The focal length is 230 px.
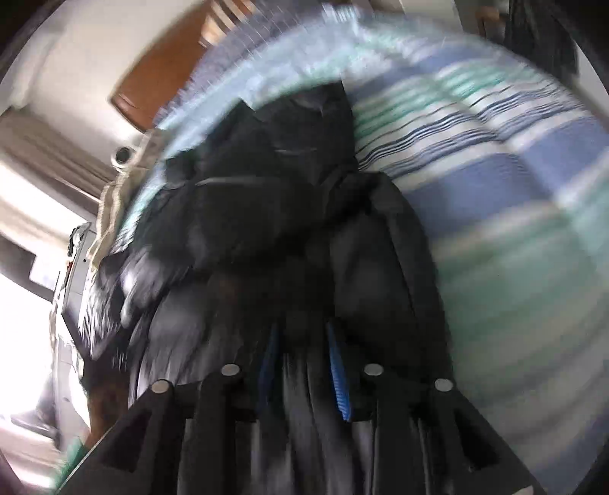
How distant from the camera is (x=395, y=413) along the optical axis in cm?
5.3

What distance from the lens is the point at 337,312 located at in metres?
0.116

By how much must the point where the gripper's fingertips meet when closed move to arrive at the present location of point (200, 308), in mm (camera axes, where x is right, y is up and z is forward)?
(-70, 6, 20)

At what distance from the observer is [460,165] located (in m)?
0.120

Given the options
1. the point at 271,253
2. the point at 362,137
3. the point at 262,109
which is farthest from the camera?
the point at 262,109

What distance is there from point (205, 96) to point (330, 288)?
1046 millimetres

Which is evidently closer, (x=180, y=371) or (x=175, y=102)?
(x=180, y=371)

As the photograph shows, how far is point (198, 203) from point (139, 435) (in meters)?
0.188

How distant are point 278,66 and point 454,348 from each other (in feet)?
2.220

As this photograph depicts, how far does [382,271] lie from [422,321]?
0.033m

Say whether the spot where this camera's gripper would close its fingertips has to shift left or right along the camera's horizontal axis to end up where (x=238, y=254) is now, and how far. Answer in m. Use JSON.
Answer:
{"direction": "left", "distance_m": 0.043}

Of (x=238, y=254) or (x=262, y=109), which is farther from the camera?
(x=262, y=109)

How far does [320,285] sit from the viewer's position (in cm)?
13.0

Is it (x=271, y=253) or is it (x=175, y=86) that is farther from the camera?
(x=175, y=86)

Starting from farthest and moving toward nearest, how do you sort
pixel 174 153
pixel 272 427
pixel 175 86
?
pixel 175 86
pixel 174 153
pixel 272 427

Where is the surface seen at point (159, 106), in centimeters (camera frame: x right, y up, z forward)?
(-101.0, 113.0, 117.6)

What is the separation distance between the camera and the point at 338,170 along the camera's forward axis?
0.535ft

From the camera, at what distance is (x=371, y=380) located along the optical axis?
69 mm

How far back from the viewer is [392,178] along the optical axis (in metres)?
0.147

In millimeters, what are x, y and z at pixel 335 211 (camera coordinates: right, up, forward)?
(23, 33, 145)

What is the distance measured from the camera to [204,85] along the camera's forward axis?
36.33 inches

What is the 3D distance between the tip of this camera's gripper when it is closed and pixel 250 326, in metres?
0.030

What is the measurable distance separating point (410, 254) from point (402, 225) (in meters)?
0.019

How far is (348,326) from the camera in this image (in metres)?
0.110

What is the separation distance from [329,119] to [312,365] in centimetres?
21.1

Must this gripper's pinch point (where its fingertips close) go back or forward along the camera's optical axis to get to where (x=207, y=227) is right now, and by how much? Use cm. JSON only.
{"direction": "forward", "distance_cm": 4.2}

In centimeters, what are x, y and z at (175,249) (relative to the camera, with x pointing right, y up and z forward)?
(-10.7, 1.2, 18.2)
